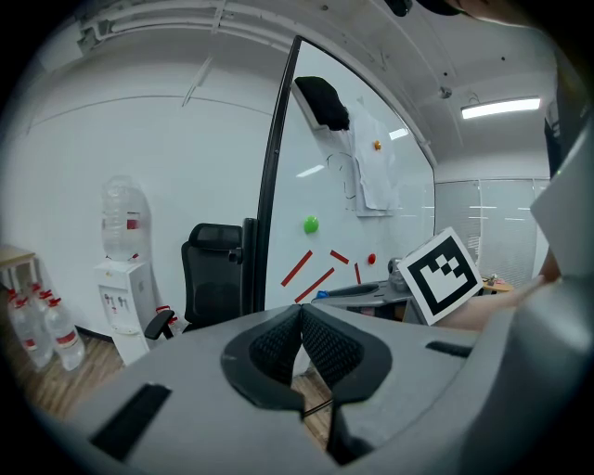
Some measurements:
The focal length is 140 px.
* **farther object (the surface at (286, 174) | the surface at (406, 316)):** The surface at (286, 174).
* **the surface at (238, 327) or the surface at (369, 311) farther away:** The surface at (369, 311).
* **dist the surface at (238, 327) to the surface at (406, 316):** 135 mm.
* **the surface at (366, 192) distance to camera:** 308 mm.
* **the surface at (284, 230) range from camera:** 228 mm.
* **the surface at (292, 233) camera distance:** 236 mm.
